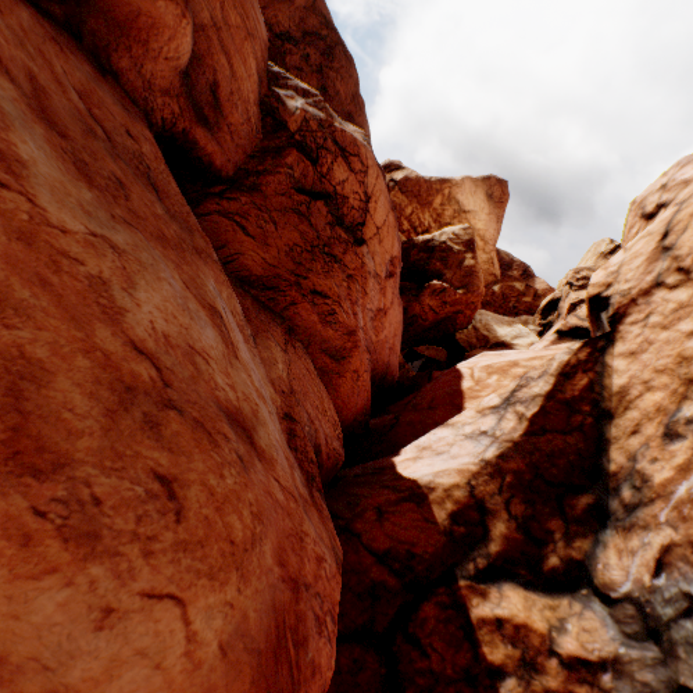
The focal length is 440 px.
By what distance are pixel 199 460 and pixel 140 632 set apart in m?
1.76

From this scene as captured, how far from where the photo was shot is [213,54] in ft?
51.6

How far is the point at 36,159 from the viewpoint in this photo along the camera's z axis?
5841 millimetres

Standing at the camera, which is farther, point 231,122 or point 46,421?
point 231,122

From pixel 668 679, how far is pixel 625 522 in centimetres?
296

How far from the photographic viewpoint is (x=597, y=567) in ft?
34.5

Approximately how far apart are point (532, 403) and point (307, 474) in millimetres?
7231

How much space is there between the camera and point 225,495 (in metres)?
5.42

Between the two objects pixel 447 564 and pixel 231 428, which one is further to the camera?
pixel 447 564

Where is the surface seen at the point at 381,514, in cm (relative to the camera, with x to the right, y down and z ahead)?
(84, 408, 1090)

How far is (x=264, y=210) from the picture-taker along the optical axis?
55.0 ft

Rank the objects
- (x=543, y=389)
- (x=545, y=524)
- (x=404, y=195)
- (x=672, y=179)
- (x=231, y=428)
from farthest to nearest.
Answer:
1. (x=404, y=195)
2. (x=672, y=179)
3. (x=543, y=389)
4. (x=545, y=524)
5. (x=231, y=428)

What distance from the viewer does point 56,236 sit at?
209 inches

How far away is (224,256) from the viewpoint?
46.9 feet

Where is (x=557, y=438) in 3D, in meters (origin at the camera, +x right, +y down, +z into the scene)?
(5.74, 2.48, 12.17)

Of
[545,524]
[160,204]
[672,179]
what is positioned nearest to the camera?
[160,204]

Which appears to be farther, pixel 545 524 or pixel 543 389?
pixel 543 389

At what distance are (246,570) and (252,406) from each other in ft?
9.19

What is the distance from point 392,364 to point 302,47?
29840 mm

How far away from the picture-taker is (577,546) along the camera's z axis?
35.7 feet

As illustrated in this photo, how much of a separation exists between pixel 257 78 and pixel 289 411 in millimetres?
16005

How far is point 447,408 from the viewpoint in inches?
703

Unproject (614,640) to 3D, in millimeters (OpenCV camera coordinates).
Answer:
(5693, 6246, 9590)
